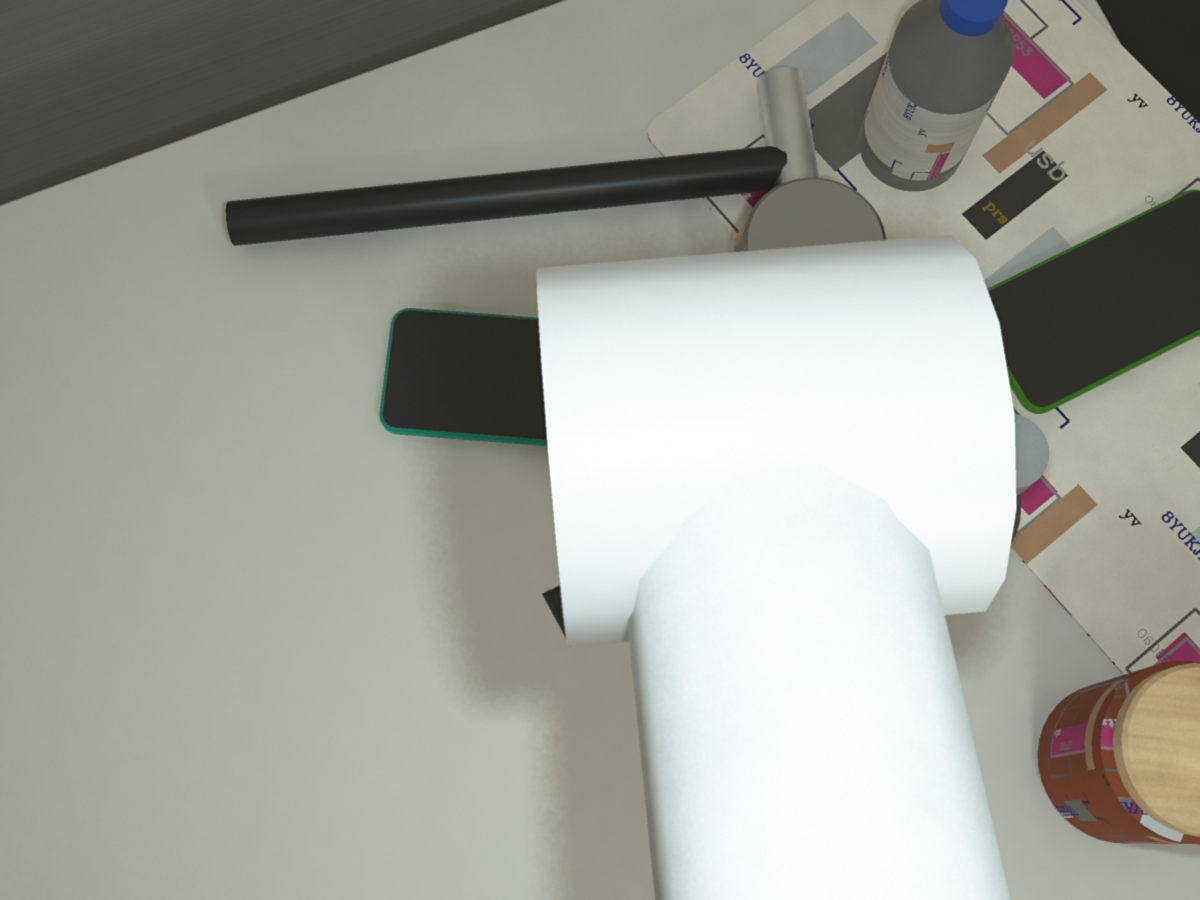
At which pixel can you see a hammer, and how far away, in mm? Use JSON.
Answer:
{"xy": [549, 184], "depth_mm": 801}

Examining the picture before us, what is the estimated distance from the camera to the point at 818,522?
31.8 cm

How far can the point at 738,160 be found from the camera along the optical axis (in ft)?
2.639

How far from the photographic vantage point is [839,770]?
28.7 cm

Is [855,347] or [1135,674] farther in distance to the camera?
[1135,674]

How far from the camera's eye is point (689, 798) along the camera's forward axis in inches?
11.80

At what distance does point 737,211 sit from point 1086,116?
212 millimetres

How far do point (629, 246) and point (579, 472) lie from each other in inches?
20.15

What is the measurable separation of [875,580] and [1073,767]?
1.384 ft

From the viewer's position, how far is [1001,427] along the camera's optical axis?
32.6cm

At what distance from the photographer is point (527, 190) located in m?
0.801

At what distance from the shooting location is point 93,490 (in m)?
0.786

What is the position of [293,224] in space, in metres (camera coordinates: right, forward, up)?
(-0.169, 0.799, 0.125)

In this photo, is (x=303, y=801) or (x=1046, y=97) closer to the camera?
(x=303, y=801)

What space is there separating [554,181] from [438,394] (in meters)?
0.135

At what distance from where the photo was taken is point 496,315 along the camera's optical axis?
2.635ft

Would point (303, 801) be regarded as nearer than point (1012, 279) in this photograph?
Yes

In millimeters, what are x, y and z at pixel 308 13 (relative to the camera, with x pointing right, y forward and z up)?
(-206, 1020, 308)
